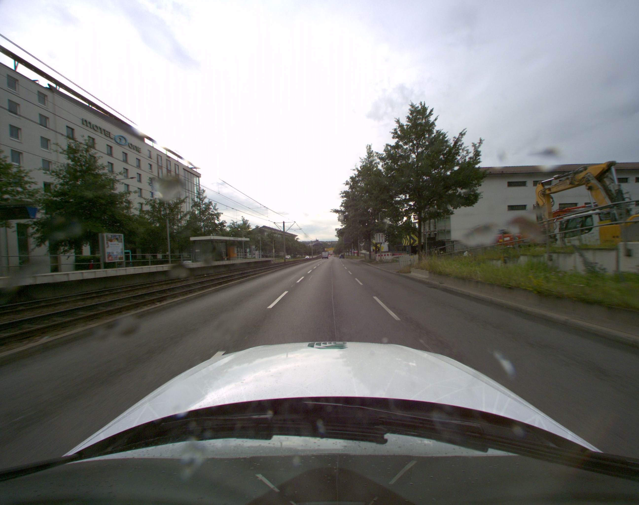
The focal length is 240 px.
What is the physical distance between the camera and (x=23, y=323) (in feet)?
20.7

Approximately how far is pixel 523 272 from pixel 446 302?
2.76m

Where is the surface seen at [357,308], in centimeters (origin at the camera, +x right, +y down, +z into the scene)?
(91, 154, 644)

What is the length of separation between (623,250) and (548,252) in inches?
79.8

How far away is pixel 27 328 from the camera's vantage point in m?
6.10

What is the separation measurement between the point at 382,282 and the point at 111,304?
11.3 meters

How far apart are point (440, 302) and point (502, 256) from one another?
5.06 metres

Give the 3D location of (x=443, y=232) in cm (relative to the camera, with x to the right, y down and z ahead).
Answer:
(1774, -275, 3545)

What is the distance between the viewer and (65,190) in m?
23.5

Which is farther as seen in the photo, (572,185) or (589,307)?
(572,185)

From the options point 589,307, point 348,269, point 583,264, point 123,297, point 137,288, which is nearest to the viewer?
point 589,307

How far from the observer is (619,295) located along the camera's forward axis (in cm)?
446

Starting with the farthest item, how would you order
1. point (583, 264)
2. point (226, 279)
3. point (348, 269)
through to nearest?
point (348, 269) → point (226, 279) → point (583, 264)

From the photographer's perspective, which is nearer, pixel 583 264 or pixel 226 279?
pixel 583 264

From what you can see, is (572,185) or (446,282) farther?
(572,185)

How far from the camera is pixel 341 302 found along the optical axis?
725 cm

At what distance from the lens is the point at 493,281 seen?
7.87 meters

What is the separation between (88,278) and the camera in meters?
12.1

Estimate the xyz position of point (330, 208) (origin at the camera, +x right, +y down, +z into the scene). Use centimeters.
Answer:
(122, -752, 4334)

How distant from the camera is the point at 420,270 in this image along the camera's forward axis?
1412 cm

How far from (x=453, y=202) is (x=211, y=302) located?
14.1 meters

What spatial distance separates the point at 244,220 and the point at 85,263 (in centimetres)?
3461

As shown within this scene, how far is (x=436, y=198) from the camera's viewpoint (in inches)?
615
